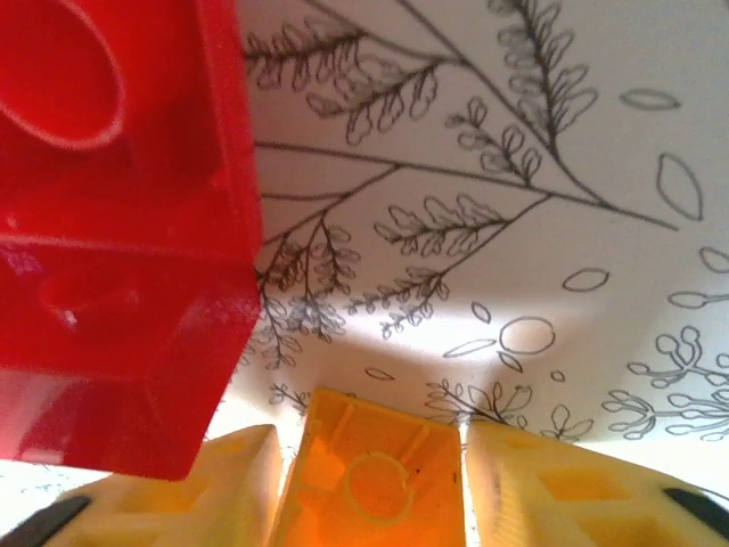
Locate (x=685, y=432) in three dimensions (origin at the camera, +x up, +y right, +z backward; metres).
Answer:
(-0.031, 0.061, -0.085)

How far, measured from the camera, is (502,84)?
52 mm

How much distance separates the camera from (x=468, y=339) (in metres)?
0.077

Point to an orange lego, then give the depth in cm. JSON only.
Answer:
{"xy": [377, 484], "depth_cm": 8.0}

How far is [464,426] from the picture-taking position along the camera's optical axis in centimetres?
8.9

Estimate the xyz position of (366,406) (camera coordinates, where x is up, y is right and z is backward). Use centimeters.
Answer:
(-2.7, 0.0, -8.9)

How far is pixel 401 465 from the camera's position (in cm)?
8.3

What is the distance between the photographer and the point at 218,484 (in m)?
0.067

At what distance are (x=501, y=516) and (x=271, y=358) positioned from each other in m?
0.048

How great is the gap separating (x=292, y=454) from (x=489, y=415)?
47mm

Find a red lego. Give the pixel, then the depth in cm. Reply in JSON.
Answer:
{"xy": [114, 228], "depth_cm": 4.2}

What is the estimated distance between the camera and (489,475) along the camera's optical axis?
7.4cm

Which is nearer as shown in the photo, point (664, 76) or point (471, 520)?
point (664, 76)

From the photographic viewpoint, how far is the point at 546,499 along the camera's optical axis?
0.198 ft

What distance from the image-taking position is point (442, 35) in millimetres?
49

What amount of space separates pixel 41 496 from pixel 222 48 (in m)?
0.163

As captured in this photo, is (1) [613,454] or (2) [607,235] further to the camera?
(1) [613,454]
